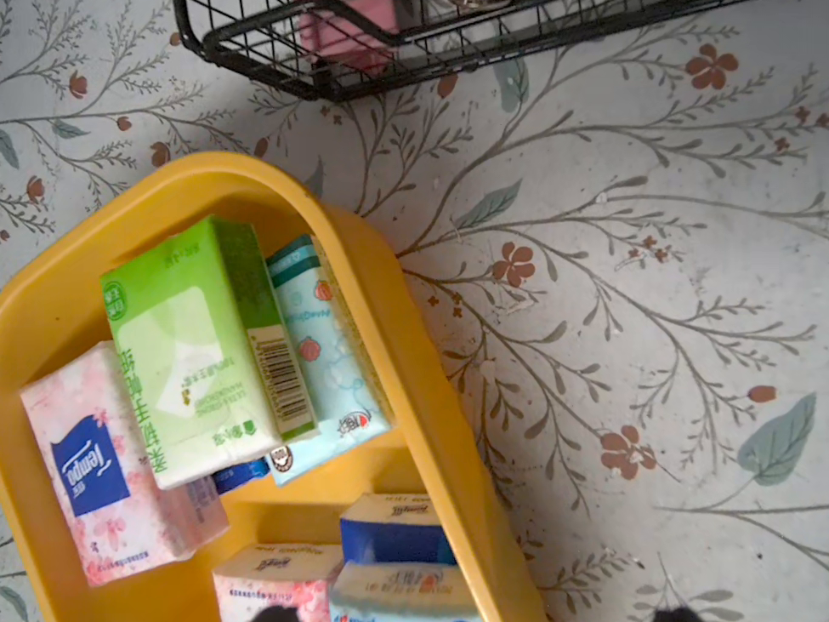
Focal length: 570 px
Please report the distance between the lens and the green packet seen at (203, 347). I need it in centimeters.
18.8cm
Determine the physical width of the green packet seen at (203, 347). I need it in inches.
2.2in
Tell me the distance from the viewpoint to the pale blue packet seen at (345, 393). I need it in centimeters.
21.1cm
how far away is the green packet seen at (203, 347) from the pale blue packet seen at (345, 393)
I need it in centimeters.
5.0cm
